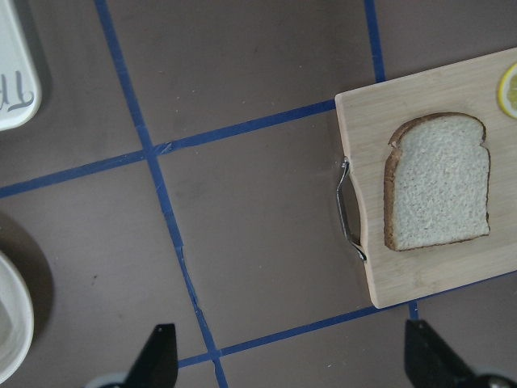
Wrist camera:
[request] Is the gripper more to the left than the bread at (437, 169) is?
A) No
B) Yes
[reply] B
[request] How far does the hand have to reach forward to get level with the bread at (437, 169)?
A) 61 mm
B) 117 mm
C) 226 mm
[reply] C
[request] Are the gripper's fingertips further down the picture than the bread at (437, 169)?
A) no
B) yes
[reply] B
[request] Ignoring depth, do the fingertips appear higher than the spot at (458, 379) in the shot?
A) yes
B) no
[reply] A
